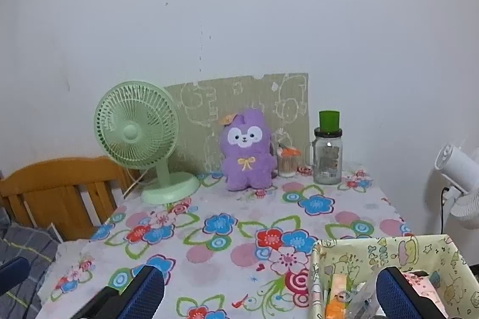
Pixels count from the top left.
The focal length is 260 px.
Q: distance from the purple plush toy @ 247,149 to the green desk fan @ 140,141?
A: 0.268 m
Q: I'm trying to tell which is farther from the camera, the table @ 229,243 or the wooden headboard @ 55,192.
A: the wooden headboard
